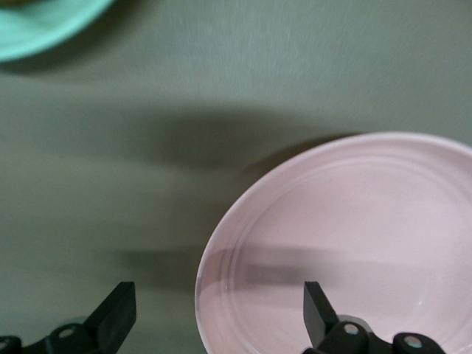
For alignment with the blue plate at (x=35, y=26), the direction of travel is left.
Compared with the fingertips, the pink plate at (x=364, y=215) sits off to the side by 8.6 centimetres right.
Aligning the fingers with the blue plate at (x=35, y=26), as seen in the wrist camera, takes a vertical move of 13.5 centimetres up.
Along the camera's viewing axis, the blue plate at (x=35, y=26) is 12.8 centimetres out.
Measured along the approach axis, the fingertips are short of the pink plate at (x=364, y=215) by 1.0 centimetres.
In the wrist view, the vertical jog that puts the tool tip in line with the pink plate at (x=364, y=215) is 4.0 centimetres up.
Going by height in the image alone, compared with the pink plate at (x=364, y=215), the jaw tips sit lower.
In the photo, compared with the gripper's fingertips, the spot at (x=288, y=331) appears lower.
